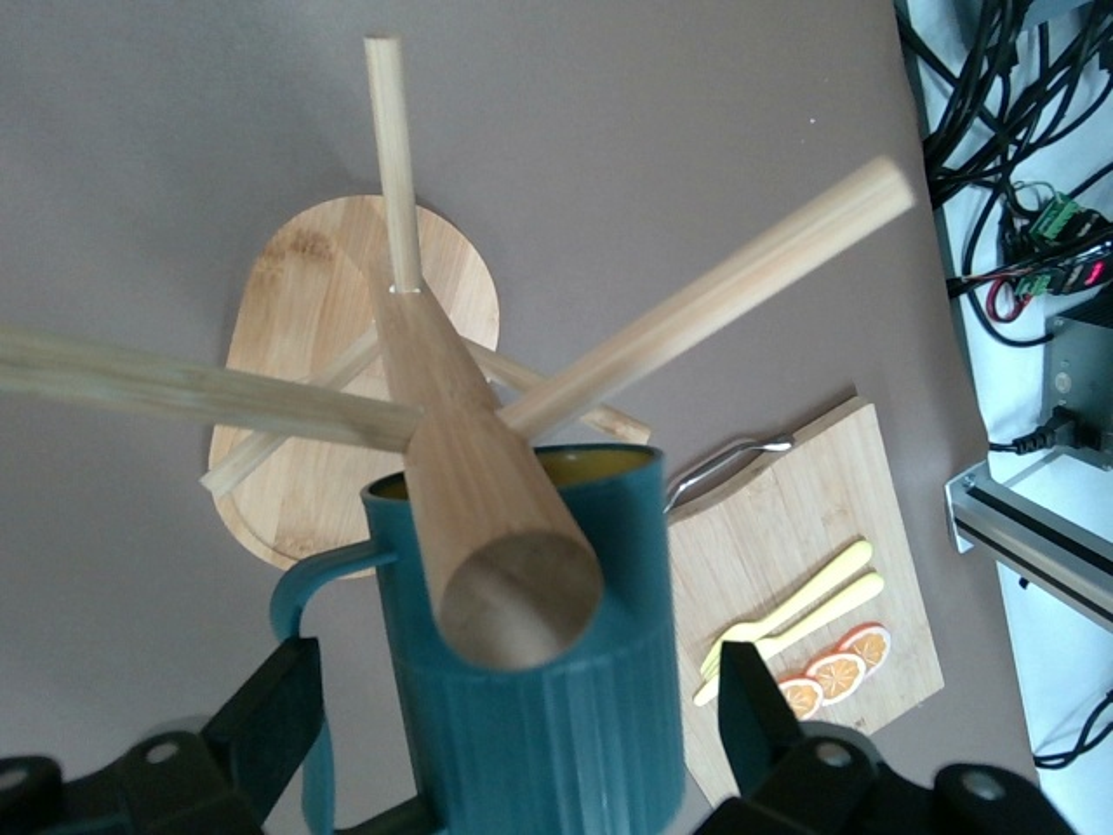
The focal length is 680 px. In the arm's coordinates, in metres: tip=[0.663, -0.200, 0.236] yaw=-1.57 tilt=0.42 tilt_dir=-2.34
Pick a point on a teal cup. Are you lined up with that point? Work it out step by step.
Teal cup: at (569, 743)
Going straight down, the gripper lands at: (519, 679)
Error right in the picture ~ 0.002 m
Error up in the picture ~ 0.012 m (measured parallel to the ground, though from here the point appears below the landing spot)
Picture right, in the arm's axes = (cos(yaw), sin(yaw)) = (cos(-1.57), sin(-1.57)) = (0.001, -1.000)
Picture up, in the arm's axes = (-sin(yaw), cos(yaw)) = (1.000, 0.001)
Move = error right * picture right + error up * picture up = 0.002 * (0.001, -1.000) + 0.012 * (1.000, 0.001) = (0.012, -0.002) m
Target = tip + move = (0.663, -0.200) + (0.012, -0.002) = (0.675, -0.202) m
Length of the move = sqrt(0.012**2 + (-0.002)**2) = 0.012 m
Lined up (within 0.02 m)? 0.012 < 0.02, so yes
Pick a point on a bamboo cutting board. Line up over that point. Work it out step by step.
Bamboo cutting board: at (748, 540)
Going straight down, the gripper lands at: (519, 679)
Error right in the picture ~ 0.219 m
Error up in the picture ~ -0.131 m (measured parallel to the ground, though from here the point appears above the landing spot)
Picture right, in the arm's axes = (cos(yaw), sin(yaw)) = (cos(-1.57), sin(-1.57)) = (0.001, -1.000)
Picture up, in the arm's axes = (-sin(yaw), cos(yaw)) = (1.000, 0.001)
Move = error right * picture right + error up * picture up = 0.219 * (0.001, -1.000) + (-0.131) * (1.000, 0.001) = (-0.131, -0.219) m
Target = tip + move = (0.663, -0.200) + (-0.131, -0.219) = (0.532, -0.419) m
Length of the move = sqrt((-0.131)**2 + (-0.219)**2) = 0.255 m
Already lined up (within 0.02 m)? 0.255 >= 0.02, so no
